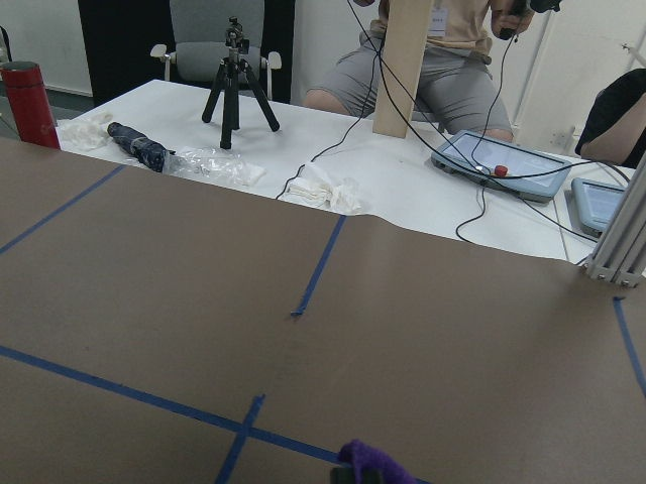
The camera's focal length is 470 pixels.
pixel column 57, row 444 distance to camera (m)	0.422
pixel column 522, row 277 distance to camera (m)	0.659
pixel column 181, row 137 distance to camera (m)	1.218
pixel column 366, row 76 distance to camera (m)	1.514
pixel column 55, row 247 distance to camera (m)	0.642
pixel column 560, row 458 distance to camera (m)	0.443
